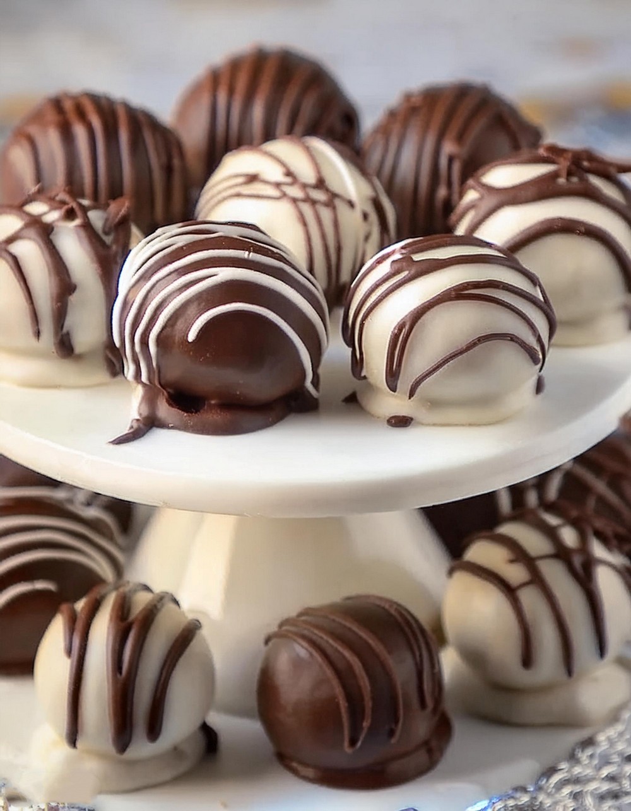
* **the chocolate truffle located at [218, 330] width across (cm):** 3
* **depth at the chocolate truffle located at [218, 330] (cm):** 27
* **the white chocolate coated truffle located at [446, 332] → the cake stand base located at [282, 576] length (cm):** 7
* **the cake stand base located at [282, 576] z distance from camera (cm):** 32
